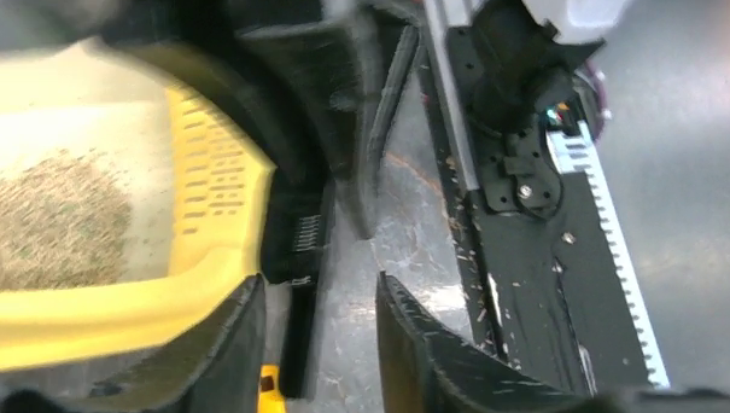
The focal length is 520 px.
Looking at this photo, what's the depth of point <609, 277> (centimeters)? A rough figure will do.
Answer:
About 46 centimeters.
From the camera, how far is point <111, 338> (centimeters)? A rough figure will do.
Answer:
The camera is 32 centimeters from point <111, 338>.
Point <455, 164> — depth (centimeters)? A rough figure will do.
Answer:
Maybe 49 centimeters.
